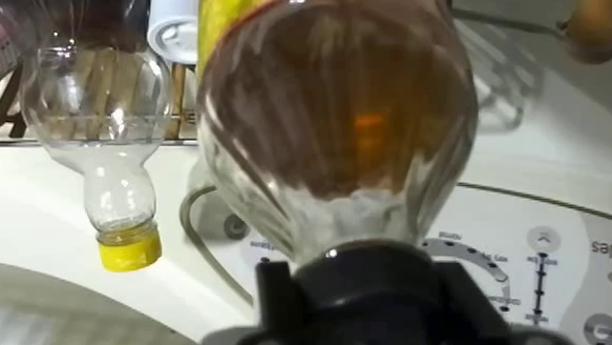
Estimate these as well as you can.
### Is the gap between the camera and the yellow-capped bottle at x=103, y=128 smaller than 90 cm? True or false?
true

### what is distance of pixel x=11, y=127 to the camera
44.2 cm

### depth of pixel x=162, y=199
50.0 cm

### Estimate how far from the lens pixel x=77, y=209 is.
52.6 cm

